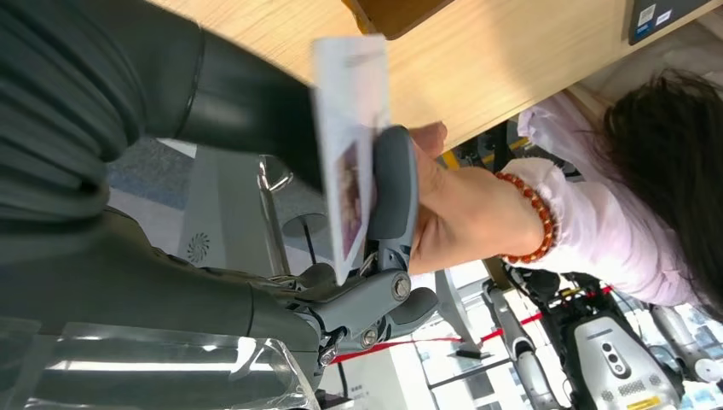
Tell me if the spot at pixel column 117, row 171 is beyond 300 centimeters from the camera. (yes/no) no
